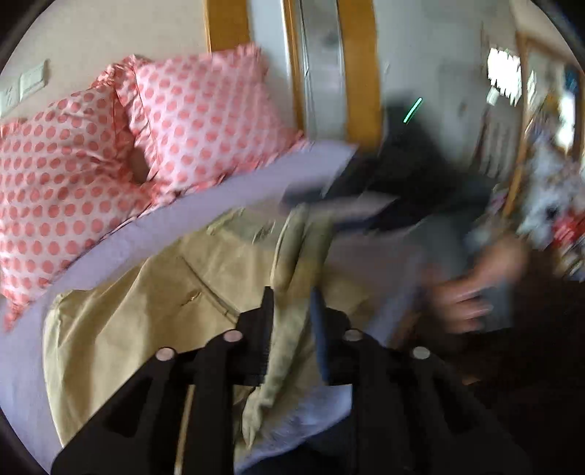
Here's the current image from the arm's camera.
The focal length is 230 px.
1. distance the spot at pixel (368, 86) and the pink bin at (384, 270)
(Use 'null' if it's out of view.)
null
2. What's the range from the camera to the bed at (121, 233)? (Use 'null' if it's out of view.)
33.9 cm.
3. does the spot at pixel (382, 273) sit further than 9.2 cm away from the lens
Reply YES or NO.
YES.
